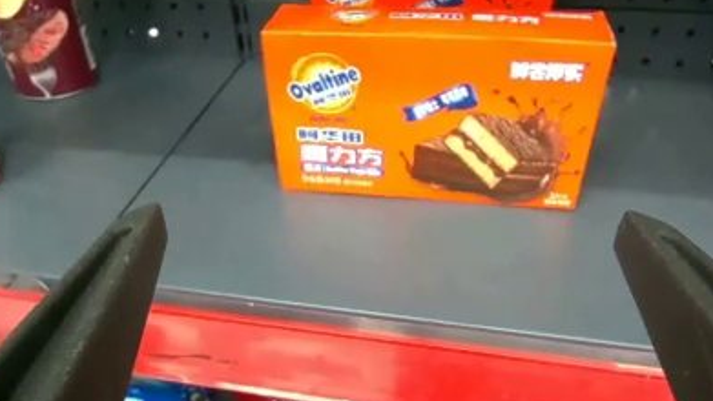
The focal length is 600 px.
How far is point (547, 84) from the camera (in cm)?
31.2
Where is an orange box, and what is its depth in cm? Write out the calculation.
Position in the image: (438, 101)
Edge pixels: (268, 103), (598, 111)
Size in the image = sqrt((598 - 268)**2 + (111 - 103)**2) = 330 px
Actual size ~ 17.9 cm
Distance = focal length * actual size / size in the image = 600 * 17.9 / 330 = 32.5 cm
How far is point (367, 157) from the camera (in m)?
0.352
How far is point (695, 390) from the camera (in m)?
0.096
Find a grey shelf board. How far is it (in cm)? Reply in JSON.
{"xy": [484, 272], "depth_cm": 31.3}
